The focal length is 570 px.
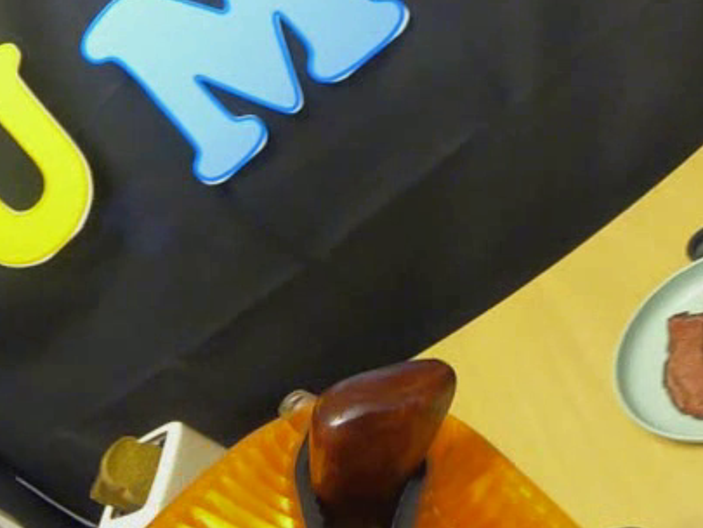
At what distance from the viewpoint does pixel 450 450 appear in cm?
11.8

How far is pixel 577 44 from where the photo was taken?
586mm

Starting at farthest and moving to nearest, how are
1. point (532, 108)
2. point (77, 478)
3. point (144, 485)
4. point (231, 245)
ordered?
point (77, 478) → point (231, 245) → point (532, 108) → point (144, 485)

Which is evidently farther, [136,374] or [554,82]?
[136,374]

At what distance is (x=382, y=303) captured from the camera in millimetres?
750

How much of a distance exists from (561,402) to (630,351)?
0.087 metres

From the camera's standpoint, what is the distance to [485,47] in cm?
60.2

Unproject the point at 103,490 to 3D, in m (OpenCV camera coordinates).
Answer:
(-0.266, 0.294, 0.527)

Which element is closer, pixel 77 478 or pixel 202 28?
pixel 202 28

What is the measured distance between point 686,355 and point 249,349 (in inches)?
22.73

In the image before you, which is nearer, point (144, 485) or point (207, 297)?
point (144, 485)

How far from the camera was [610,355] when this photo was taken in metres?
0.486

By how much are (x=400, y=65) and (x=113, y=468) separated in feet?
2.036

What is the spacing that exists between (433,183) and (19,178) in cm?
58.0

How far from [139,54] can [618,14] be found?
0.610 m

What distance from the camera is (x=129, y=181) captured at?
0.694 meters

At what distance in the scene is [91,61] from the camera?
62.9cm

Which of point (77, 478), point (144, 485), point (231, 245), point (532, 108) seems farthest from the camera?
point (77, 478)

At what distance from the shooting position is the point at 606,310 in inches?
20.94

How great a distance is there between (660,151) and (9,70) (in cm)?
90.0

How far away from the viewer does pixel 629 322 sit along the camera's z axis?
0.458 metres

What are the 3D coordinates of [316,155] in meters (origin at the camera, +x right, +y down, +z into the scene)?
(-0.043, -0.149, 0.669)

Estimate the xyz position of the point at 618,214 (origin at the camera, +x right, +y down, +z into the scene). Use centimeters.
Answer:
(35.4, -6.3, 68.0)
